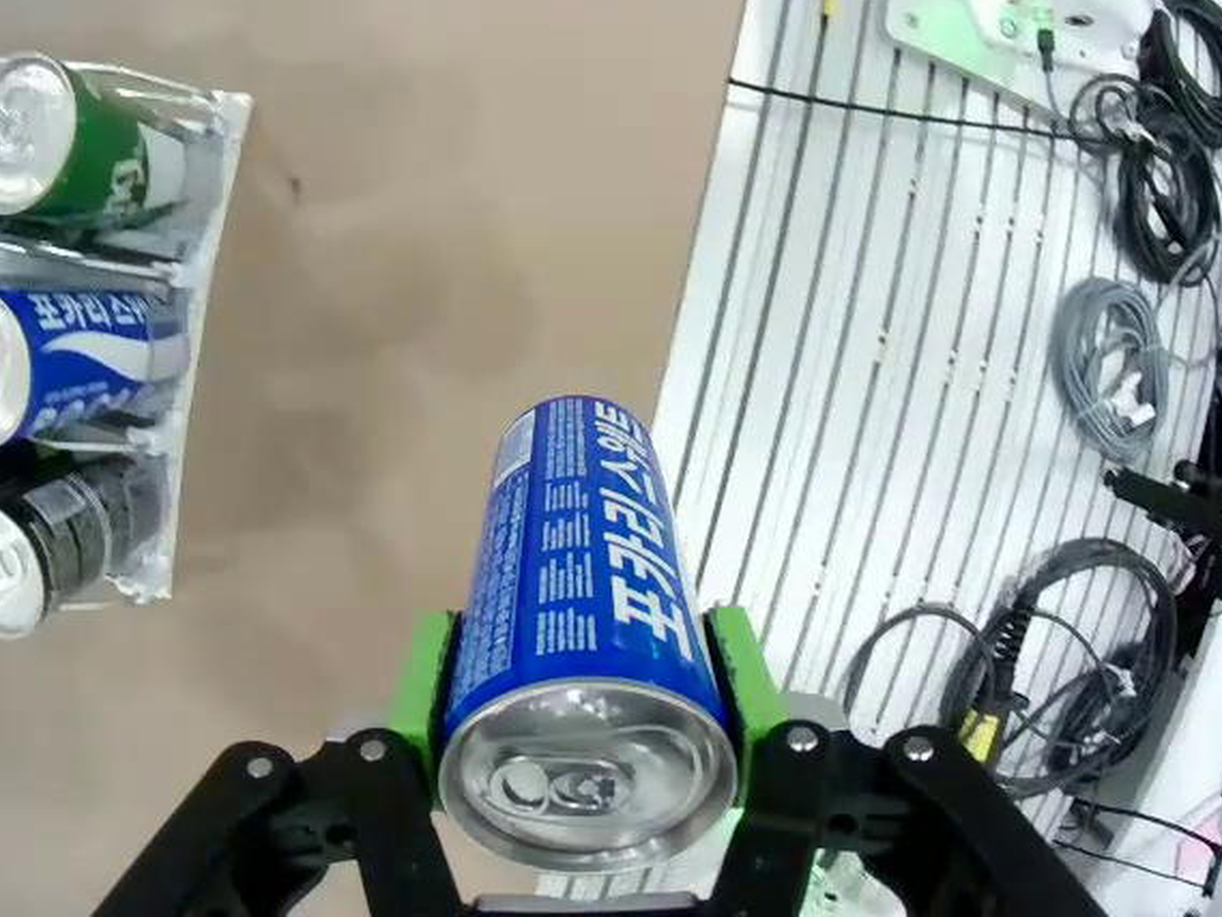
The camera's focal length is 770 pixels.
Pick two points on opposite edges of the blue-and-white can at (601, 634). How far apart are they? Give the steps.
Physical span ≈ 4.2 cm
Edges: (462, 634), (703, 634)
Span in pixels = 703 - 462 = 241 px
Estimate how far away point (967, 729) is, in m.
0.512
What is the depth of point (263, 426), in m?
0.346
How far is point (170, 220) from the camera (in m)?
0.294
